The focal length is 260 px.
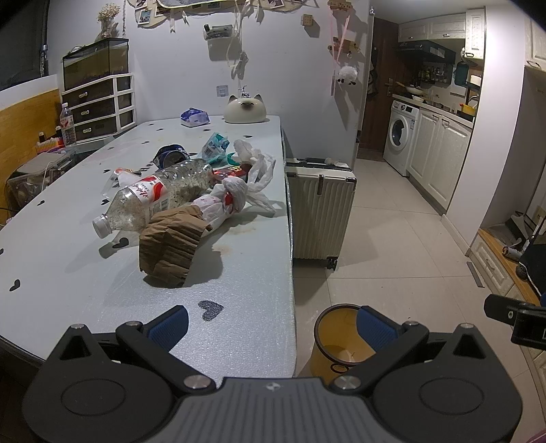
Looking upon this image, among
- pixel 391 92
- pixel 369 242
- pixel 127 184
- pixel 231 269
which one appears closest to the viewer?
pixel 231 269

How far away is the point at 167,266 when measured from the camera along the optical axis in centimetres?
27.1

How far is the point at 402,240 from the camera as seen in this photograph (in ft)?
5.326

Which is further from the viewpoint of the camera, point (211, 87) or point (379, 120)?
point (379, 120)

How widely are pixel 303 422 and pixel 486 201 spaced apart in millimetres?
1941

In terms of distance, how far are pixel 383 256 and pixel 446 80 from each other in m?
2.394

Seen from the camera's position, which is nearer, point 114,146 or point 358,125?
point 114,146

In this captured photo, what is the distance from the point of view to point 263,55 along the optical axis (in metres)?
0.907

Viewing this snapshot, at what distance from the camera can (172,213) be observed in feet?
0.942

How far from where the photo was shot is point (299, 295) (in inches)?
48.41

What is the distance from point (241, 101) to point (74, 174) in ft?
2.232

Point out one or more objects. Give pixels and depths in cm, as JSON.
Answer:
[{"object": "knotted white plastic bag", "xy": [235, 194], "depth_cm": 36.7}, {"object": "cream ribbed suitcase", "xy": [321, 211], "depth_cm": 117.3}, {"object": "crumpled brown paper bag", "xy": [171, 245], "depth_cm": 27.1}, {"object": "pale grey table", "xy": [68, 273], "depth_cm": 27.7}, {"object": "round yellow waste bin", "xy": [336, 344], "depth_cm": 99.0}, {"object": "white cap", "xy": [102, 226], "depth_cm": 30.5}]

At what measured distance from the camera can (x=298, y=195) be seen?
1.120 meters

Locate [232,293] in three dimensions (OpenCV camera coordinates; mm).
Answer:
(-44, 49, 273)

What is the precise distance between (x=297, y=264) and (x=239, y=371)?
1213 mm

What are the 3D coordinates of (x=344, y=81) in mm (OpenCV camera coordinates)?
(323, -756, 935)

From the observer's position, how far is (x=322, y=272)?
136.8 centimetres

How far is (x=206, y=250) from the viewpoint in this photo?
0.328 metres
